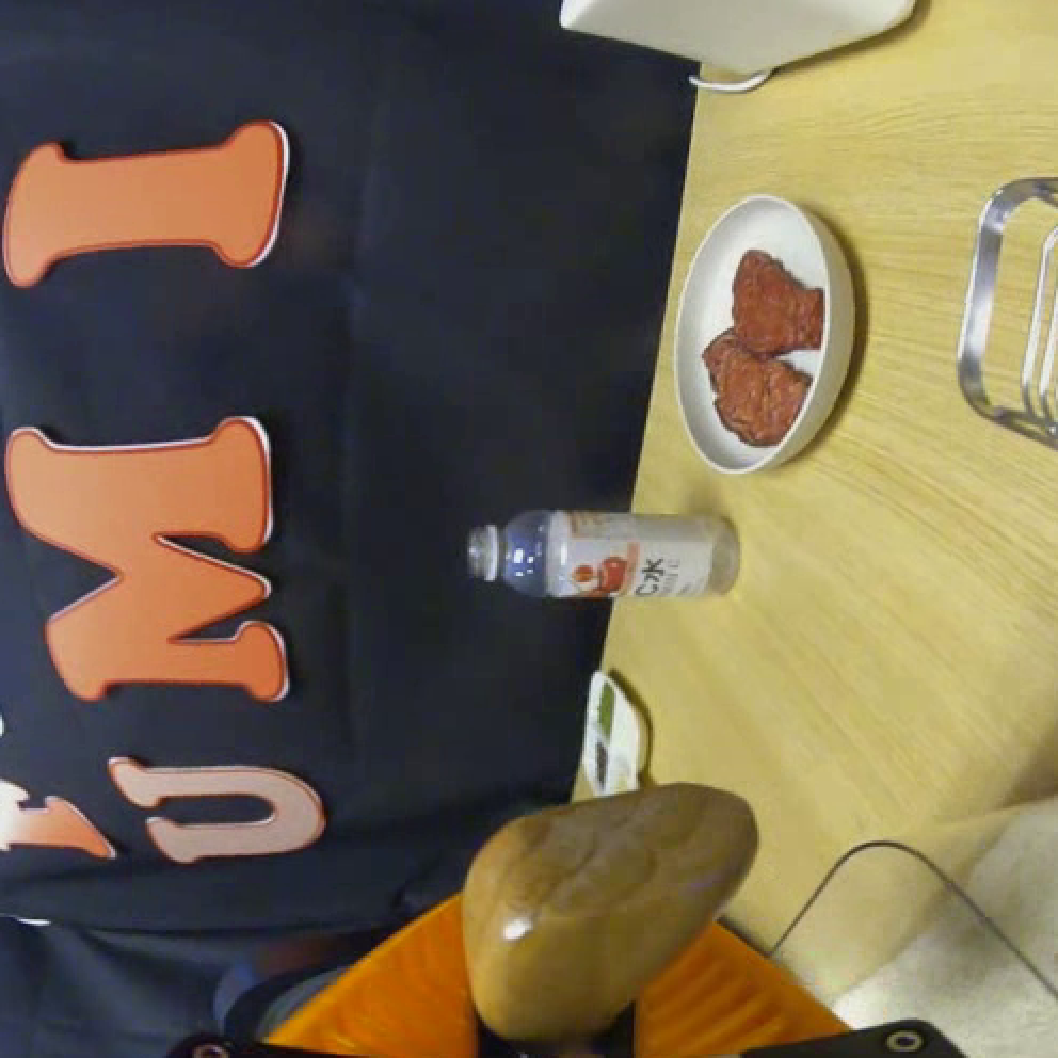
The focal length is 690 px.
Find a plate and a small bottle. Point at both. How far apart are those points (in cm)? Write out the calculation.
Plate: pixel (773, 225), depth ≈ 36.5 cm
Small bottle: pixel (594, 555), depth ≈ 44.1 cm
Difference in the image plane ≈ 26.2 cm
Depth difference = 44.1 − 36.5 = 7.6 cm
Distance = √(difference in the image plane² + depth difference²) = √(26.2² + 7.6²) = 27.3 cm
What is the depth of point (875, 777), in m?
0.320
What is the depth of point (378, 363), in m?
0.610
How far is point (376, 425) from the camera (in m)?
0.643
